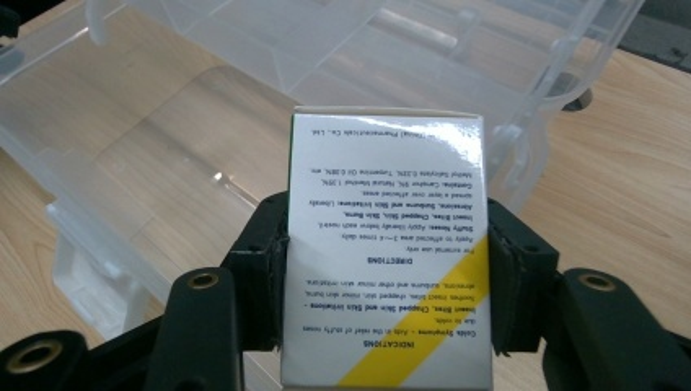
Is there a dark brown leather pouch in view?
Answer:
Nope.
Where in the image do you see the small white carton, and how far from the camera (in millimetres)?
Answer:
388,245, 82 mm
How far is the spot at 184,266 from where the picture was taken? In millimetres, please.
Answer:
261
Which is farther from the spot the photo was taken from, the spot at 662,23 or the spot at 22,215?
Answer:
spot at 662,23
